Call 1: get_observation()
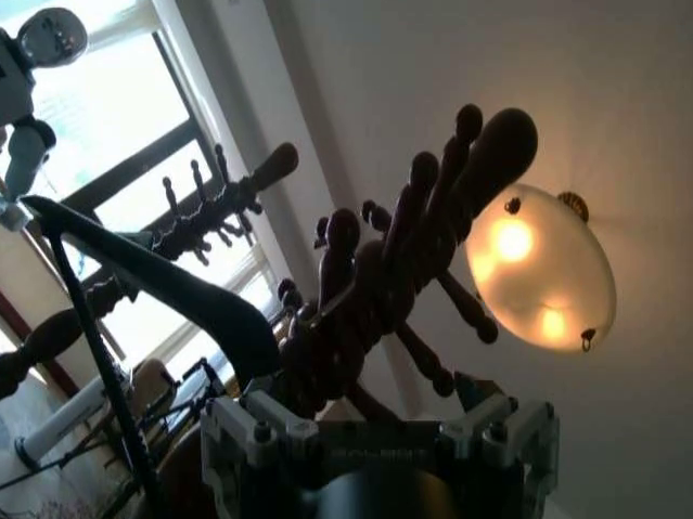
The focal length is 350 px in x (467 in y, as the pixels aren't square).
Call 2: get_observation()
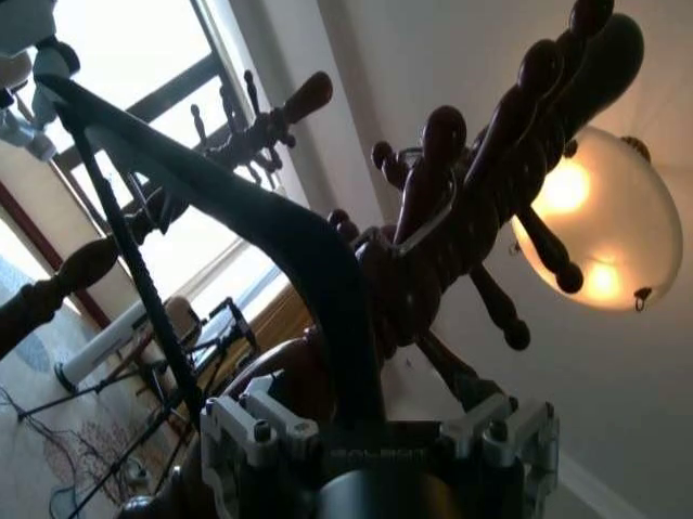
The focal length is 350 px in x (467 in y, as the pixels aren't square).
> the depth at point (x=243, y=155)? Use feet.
Roughly 4 feet.
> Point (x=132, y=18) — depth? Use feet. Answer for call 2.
Roughly 12 feet.
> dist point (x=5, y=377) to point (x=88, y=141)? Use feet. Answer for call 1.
Roughly 11 feet.
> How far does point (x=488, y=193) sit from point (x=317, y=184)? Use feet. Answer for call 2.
Roughly 11 feet.
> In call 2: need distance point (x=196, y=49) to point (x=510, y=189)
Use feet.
Roughly 15 feet.
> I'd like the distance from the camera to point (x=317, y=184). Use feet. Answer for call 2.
Roughly 12 feet.
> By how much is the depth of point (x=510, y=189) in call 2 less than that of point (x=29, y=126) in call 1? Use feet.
3 feet.
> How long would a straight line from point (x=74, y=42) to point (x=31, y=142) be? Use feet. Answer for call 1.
Roughly 1 foot.
